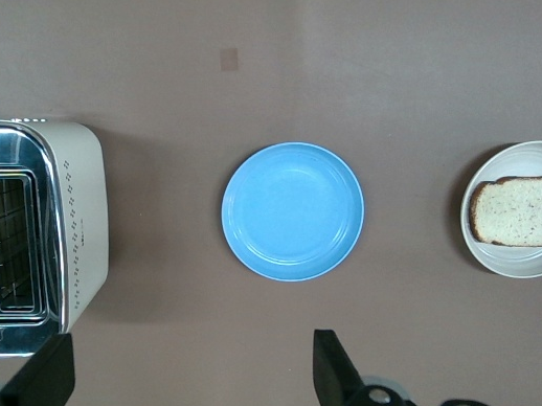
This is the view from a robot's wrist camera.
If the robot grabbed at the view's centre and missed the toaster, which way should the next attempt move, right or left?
left
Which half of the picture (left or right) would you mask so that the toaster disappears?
left
